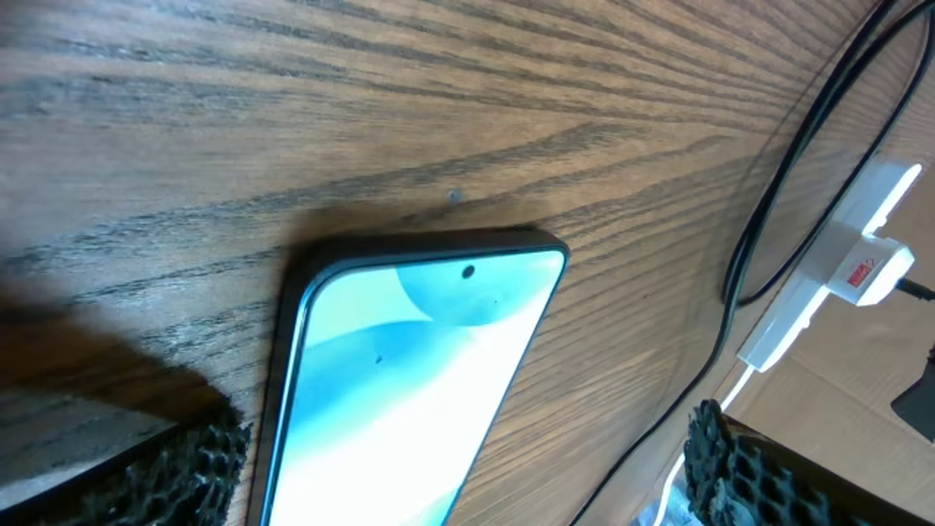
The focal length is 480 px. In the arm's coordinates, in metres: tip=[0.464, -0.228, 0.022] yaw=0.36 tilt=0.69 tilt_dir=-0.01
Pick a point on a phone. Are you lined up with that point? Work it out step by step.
Phone: at (409, 382)
Spot straight below the gripper: (406, 363)
Offset right in the picture ~ 0.000 m
Offset up in the picture ~ -0.008 m
Picture right, in the arm's axes = (cos(yaw), sin(yaw)) = (cos(0.36), sin(0.36)) = (0.936, 0.352)
Picture up, in the arm's axes = (-sin(yaw), cos(yaw)) = (-0.352, 0.936)
Move = offset right * picture right + offset up * picture up = 0.000 * (0.936, 0.352) + (-0.008) * (-0.352, 0.936) = (0.003, -0.007) m
Goal = tip + move = (0.464, -0.228) + (0.003, -0.007) = (0.467, -0.235) m
Length of the move = sqrt(0.003**2 + (-0.007)**2) = 0.008 m
Lined up (within 0.02 m)? 0.008 < 0.02, so yes
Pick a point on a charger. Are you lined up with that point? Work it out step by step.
Charger: at (865, 269)
Spot straight below the gripper: (406, 363)
Offset right in the picture ~ 0.375 m
Offset up in the picture ~ -0.140 m, ignoring height (the point only appears above the landing spot because of the viewpoint)
Picture right, in the arm's axes = (cos(yaw), sin(yaw)) = (cos(0.36), sin(0.36)) = (0.936, 0.352)
Picture up, in the arm's axes = (-sin(yaw), cos(yaw)) = (-0.352, 0.936)
Move = offset right * picture right + offset up * picture up = 0.375 * (0.936, 0.352) + (-0.140) * (-0.352, 0.936) = (0.400, 0.001) m
Goal = tip + move = (0.464, -0.228) + (0.400, 0.001) = (0.864, -0.227) m
Length of the move = sqrt(0.400**2 + 0.001**2) = 0.400 m
Lined up (within 0.02 m)? 0.400 >= 0.02, so no
